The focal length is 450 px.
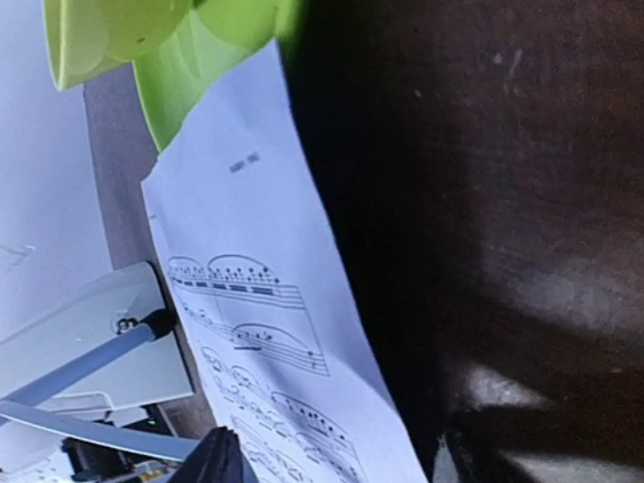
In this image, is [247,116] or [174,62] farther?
[174,62]

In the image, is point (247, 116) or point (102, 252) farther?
point (102, 252)

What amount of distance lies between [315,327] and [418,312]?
0.079 feet

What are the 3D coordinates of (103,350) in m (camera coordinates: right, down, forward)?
(-0.136, 0.070, 0.256)

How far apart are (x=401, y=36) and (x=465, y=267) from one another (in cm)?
4.5

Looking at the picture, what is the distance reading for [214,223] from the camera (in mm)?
132

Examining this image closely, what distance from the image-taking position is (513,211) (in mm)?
69

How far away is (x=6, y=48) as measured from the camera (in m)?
0.519

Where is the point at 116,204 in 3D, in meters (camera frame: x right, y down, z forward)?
(-0.221, -0.037, 0.454)

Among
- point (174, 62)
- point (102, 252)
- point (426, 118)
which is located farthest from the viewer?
point (102, 252)

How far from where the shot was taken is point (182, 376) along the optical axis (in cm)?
32.7

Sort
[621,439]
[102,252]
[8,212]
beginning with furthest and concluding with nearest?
[102,252] > [8,212] > [621,439]

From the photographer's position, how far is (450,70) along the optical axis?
0.072 m

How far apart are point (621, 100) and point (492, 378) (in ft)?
0.183

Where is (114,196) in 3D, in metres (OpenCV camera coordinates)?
(-0.228, -0.046, 0.462)

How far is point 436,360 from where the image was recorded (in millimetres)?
94

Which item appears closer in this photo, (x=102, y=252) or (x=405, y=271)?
(x=405, y=271)

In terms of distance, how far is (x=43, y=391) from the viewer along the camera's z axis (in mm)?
212

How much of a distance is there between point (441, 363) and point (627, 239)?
0.164 feet

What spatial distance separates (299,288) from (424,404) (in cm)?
4.0

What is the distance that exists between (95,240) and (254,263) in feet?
2.189

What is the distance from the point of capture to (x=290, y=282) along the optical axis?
4.14 inches

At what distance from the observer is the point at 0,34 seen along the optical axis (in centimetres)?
50.8
